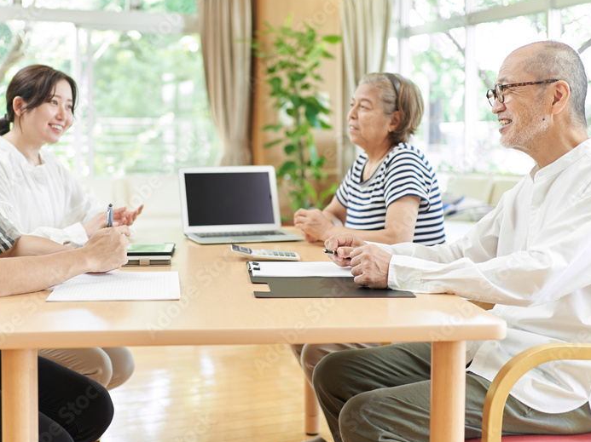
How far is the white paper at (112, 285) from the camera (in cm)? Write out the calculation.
Edge pixels: (53, 287), (179, 285)
Physical size ≈ 28.0 cm
Size in the image = √((179 - 53)² + (287 - 285)²) = 126 px
Focal length ≈ 670 px
Depth = focal length · physical size / size in the image = 670 · 28.0 / 126 = 148.9 cm
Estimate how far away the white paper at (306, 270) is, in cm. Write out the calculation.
Edge pixels: (247, 268), (349, 268)
Physical size ≈ 25.9 cm
Size in the image = 349 - 247 = 102 px
Depth = focal length · physical size / size in the image = 670 · 25.9 / 102 = 170.1 cm
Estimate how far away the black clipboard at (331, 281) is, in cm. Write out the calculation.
Edge pixels: (254, 293), (413, 293)
Physical size ≈ 34.8 cm
Size in the image = 413 - 254 = 159 px
Depth = focal length · physical size / size in the image = 670 · 34.8 / 159 = 146.6 cm
